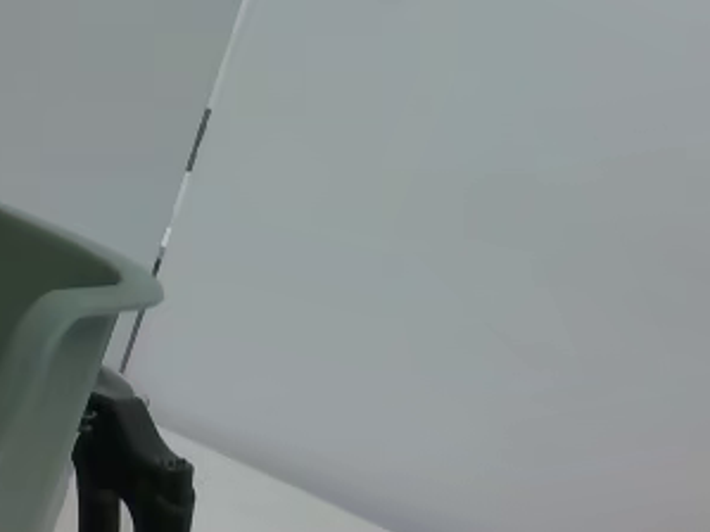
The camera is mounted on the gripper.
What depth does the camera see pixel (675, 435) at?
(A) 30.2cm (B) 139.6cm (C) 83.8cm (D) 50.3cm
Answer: (C) 83.8cm
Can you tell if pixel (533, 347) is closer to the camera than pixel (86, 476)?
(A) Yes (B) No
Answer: (B) No
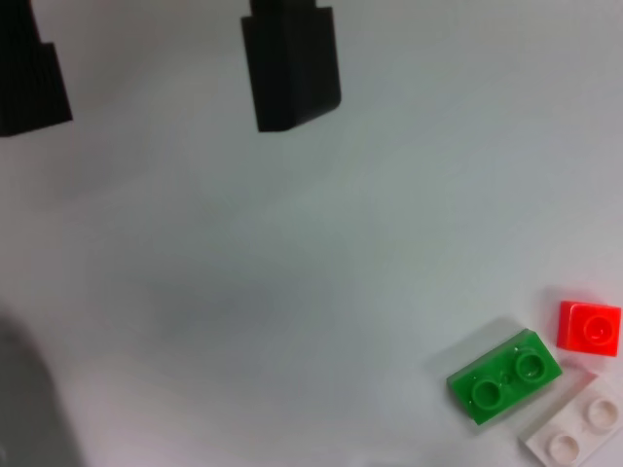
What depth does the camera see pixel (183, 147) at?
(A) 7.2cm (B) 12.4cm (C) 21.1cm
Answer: (C) 21.1cm
